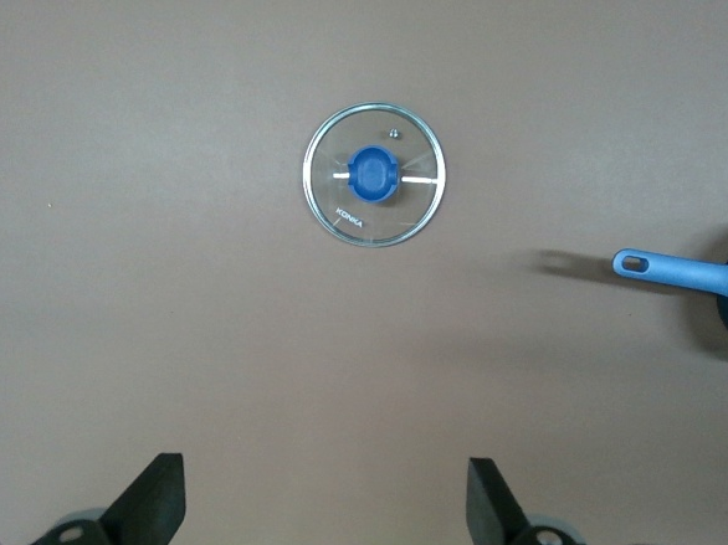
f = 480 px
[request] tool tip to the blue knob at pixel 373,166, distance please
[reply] The blue knob at pixel 373,166 is 43.0 cm away.
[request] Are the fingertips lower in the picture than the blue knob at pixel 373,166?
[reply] Yes.
